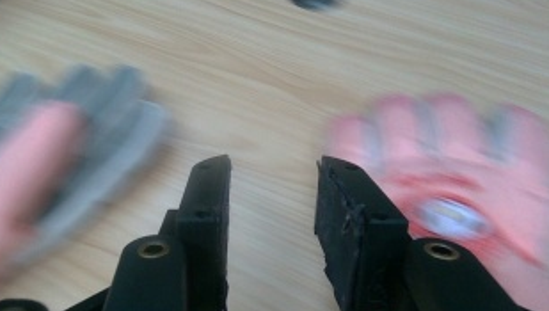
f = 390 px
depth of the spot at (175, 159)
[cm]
Approximately 23.3 cm
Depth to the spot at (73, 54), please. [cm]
Approximately 28.0 cm
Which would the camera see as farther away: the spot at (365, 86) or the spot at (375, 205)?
The spot at (365, 86)
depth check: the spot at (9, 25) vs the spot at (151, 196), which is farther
The spot at (9, 25)
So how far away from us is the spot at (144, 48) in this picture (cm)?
Approximately 28.7 cm
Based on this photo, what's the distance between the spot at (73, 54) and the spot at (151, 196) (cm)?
Approximately 14.3 cm
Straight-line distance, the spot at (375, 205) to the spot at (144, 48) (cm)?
Approximately 25.4 cm
